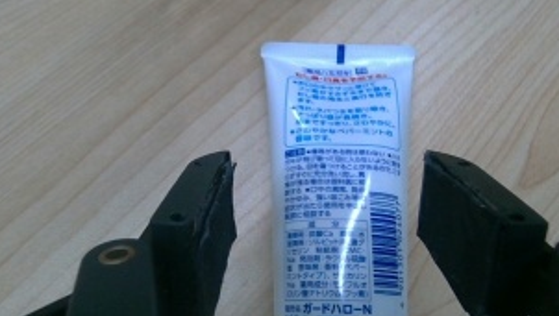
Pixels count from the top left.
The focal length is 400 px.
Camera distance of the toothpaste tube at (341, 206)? 0.128 m
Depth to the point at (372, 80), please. 0.157 m
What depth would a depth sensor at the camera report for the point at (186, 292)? 0.071 m
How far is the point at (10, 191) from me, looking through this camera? 0.163 m
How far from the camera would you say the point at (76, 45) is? 0.177 m
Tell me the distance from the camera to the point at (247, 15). 0.177 m
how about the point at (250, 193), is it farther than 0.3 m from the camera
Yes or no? No
